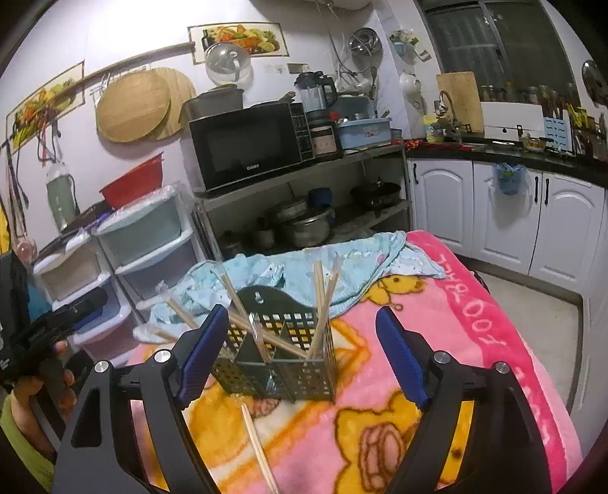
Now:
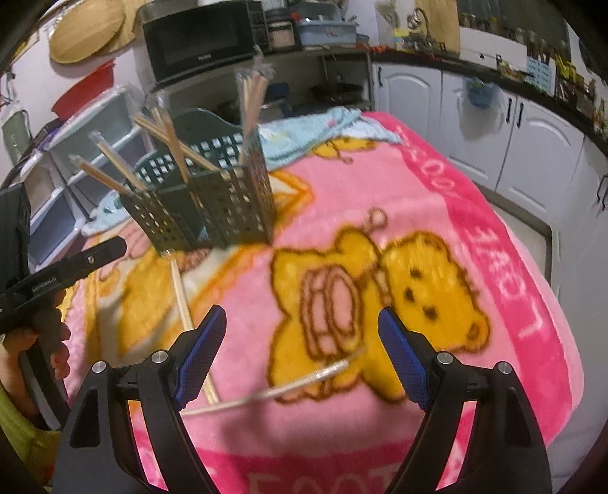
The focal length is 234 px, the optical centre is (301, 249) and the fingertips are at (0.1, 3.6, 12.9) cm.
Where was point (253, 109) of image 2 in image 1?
[330, 304]
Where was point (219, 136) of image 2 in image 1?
[290, 313]
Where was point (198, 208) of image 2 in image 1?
[271, 373]
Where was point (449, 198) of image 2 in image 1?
[486, 347]
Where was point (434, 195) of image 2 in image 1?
[473, 346]
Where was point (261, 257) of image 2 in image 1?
[327, 415]
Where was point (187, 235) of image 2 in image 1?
[257, 388]
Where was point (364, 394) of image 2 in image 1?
out of view
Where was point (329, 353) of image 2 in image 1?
[378, 487]
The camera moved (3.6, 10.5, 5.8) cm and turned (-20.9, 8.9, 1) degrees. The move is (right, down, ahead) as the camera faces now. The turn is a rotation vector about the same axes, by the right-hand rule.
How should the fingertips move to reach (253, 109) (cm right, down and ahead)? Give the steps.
Match in image 1: (330, 304)
Lens distortion: too large to triangulate
Estimated depth ≈ 20.0 cm
Right of the camera ≈ -4.8 cm
Down from the camera ≈ -14.0 cm
From the fingertips = (right, down, depth) - fingertips = (-4.8, -14.0, 20.0) - (0.1, 3.6, 12.9) = (-4.9, -17.6, 7.1) cm
Between the fingers? no
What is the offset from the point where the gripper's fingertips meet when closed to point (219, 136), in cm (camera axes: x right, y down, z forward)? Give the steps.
Match in image 1: (290, 313)
Lens distortion: too large to triangulate
Estimated depth ≈ 24.1 cm
Right of the camera ≈ -9.8 cm
Down from the camera ≈ -13.3 cm
From the fingertips = (right, down, depth) - fingertips = (-9.8, -13.3, 24.1) - (0.1, 3.6, 12.9) = (-9.9, -16.9, 11.2) cm
Between the fingers? no
